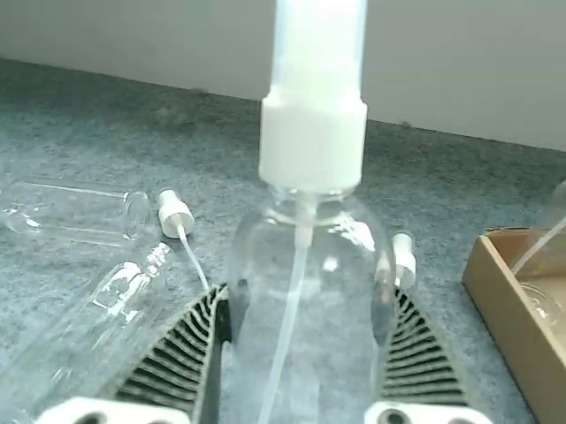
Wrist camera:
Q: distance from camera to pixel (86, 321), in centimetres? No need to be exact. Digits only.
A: 24
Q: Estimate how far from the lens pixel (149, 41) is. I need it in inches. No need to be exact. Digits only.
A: 19
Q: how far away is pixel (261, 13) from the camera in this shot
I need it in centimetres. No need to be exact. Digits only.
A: 42
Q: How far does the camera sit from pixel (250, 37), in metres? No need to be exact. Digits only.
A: 0.44
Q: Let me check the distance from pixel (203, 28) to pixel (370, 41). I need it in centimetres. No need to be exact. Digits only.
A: 19
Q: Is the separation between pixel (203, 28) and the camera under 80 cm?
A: yes
